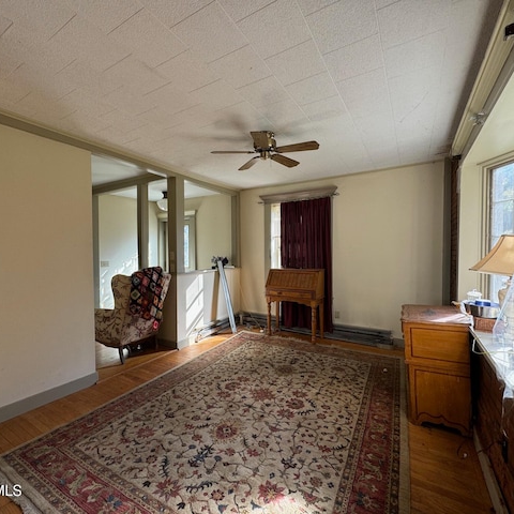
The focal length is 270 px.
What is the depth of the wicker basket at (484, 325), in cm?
192.3
